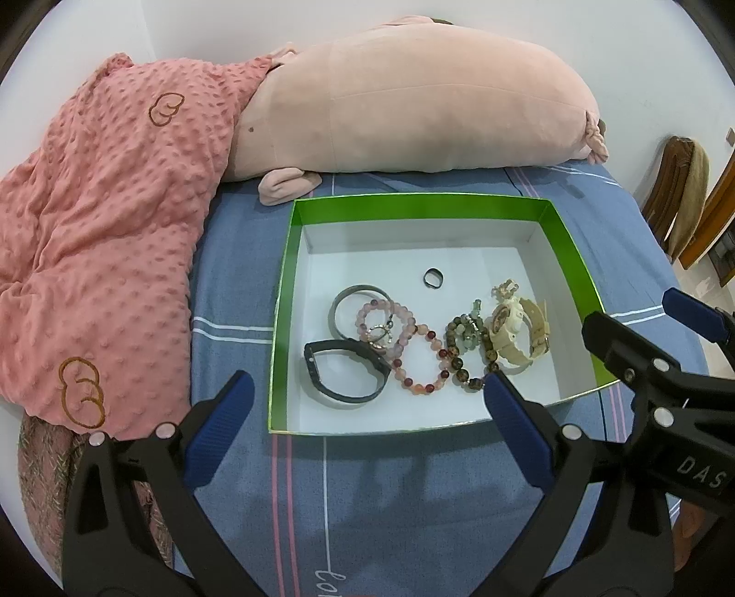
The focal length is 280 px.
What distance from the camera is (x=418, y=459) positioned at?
0.206m

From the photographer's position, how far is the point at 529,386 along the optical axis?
0.750 ft

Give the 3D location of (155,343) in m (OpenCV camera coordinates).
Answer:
(-0.189, 0.045, 0.197)

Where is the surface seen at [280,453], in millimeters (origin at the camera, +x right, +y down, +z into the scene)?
(-76, 140, 210)

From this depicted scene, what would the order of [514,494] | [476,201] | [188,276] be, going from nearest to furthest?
[514,494], [476,201], [188,276]

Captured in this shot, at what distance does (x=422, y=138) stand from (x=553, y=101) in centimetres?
22.4

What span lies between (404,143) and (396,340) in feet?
0.788

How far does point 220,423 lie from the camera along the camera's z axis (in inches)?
2.91

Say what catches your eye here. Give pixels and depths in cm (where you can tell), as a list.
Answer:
- long pink plush pillow [414,106]: 28.9 cm
- pink bead bracelet [421,363]
- bed [414,505]: 18.4 cm
- black band [342,372]
- small dark ring [433,278]
- dotted pink blanket [101,230]

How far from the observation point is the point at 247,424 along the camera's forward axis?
22.2cm

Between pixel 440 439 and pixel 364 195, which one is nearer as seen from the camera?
pixel 440 439

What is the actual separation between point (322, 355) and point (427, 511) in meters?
0.172

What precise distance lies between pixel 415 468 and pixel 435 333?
126mm

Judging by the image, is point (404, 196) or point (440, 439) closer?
point (440, 439)

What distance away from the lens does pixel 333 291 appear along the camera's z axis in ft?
0.944

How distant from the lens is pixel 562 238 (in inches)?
9.55

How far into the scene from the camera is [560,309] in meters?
0.250

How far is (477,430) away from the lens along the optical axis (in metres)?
0.215
